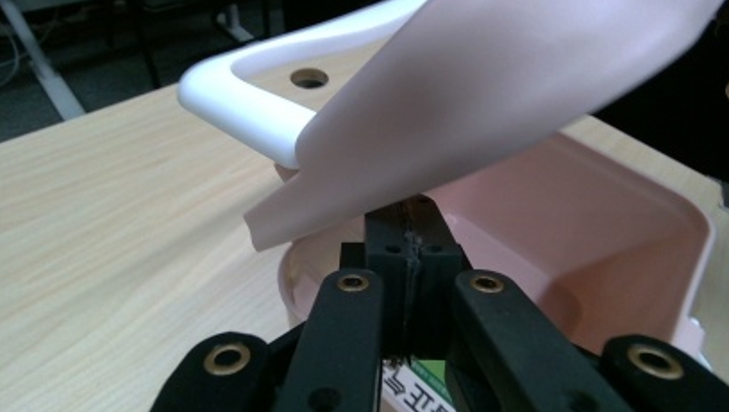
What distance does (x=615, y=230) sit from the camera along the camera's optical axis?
0.27 metres

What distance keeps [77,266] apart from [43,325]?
48 millimetres

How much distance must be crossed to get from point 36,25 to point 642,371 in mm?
2108

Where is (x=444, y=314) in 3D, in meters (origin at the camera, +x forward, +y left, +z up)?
(0.083, -0.017, -0.023)

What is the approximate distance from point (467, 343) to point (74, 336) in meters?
0.30

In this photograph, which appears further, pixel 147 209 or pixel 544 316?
pixel 147 209

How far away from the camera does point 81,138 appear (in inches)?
15.22

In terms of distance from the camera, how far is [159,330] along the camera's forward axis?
0.900 ft

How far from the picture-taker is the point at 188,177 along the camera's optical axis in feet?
1.21

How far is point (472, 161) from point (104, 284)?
0.32 metres

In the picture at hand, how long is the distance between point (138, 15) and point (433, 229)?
1.26 meters

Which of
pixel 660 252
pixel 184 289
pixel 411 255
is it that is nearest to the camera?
pixel 411 255

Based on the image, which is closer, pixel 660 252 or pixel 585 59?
pixel 585 59

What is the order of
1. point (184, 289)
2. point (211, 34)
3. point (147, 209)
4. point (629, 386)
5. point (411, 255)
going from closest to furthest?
point (629, 386) < point (411, 255) < point (184, 289) < point (147, 209) < point (211, 34)

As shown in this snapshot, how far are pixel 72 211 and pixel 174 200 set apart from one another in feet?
0.27

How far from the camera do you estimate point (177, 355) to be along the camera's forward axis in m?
0.26

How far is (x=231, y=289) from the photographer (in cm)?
29.9

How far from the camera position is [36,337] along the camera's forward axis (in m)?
0.26

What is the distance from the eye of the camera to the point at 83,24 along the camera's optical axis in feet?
5.20

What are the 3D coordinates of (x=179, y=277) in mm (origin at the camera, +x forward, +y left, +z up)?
(301, 145, -56)

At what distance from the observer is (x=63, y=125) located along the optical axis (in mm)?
395

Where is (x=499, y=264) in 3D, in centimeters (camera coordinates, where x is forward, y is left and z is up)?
(33.9, -11.8, -5.1)
